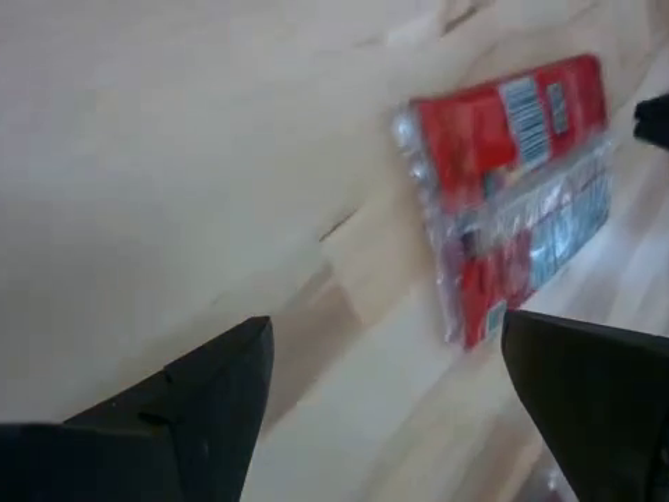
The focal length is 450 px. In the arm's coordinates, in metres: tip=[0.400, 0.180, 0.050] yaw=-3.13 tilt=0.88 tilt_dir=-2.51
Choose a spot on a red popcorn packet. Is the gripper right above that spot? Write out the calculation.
Red popcorn packet: pixel (503, 141)
Going straight down, the gripper lands at: (283, 329)
Error right in the picture ~ 0.111 m
Error up in the picture ~ 0.084 m
Picture right, in the arm's axes = (cos(yaw), sin(yaw)) = (cos(-3.13), sin(-3.13)) = (-1.000, -0.012)
Picture up, in the arm's axes = (-sin(yaw), cos(yaw)) = (0.012, -1.000)
Move = error right * picture right + error up * picture up = 0.111 * (-1.000, -0.012) + 0.084 * (0.012, -1.000) = (-0.110, -0.085) m
New position = tip + move = (0.400, 0.180) + (-0.110, -0.085) = (0.290, 0.095) m
Distance to move = sqrt((-0.110)**2 + (-0.085)**2) = 0.139 m
Lined up (within 0.02 m)? 0.139 >= 0.02, so no
